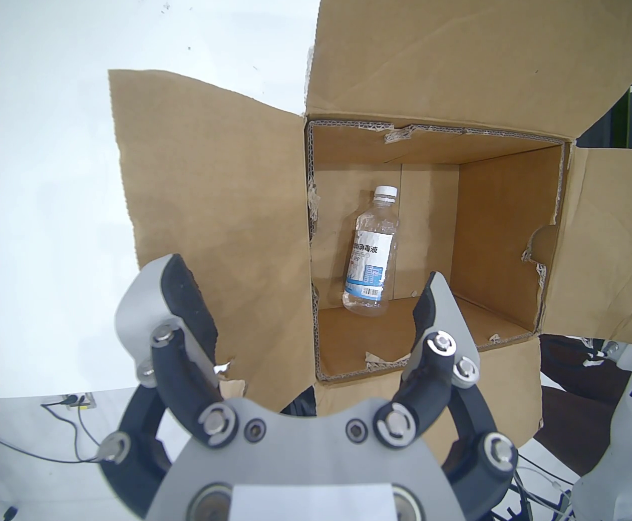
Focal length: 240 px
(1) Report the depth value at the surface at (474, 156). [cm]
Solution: About 32.2cm from the camera.
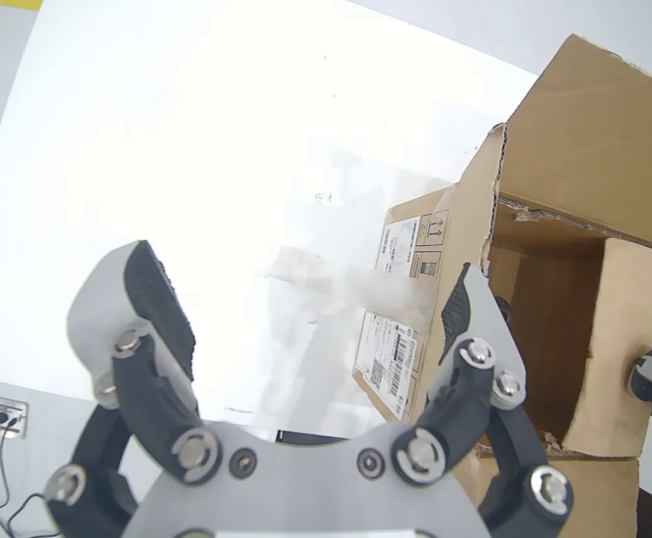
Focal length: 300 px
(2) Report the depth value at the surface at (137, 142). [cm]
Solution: About 34.5cm from the camera.
